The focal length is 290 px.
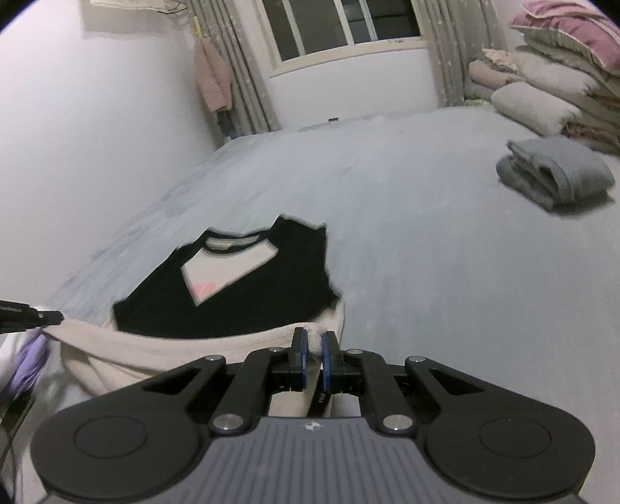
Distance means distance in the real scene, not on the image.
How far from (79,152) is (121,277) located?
3.967 feet

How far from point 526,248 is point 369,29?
95.72 inches

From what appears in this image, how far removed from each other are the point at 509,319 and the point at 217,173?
1.002 metres

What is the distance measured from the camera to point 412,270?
0.297 metres

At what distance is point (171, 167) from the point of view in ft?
5.864

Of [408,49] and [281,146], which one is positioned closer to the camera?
[281,146]

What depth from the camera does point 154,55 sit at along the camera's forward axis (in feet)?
4.770

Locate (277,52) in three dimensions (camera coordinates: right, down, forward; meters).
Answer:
(-0.309, -1.838, 1.939)

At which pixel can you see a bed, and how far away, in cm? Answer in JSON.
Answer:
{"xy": [407, 240], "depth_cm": 34.3}

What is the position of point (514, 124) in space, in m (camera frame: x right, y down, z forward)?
(0.690, -0.497, 0.719)

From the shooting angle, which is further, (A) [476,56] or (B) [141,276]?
(A) [476,56]

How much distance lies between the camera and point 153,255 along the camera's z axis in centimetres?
52.0

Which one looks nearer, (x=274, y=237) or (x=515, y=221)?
(x=515, y=221)

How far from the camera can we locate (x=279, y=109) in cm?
216.3

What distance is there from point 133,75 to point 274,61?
1.180 metres

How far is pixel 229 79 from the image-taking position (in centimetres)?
183.3

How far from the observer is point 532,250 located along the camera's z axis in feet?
0.865

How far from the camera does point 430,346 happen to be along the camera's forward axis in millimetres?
216
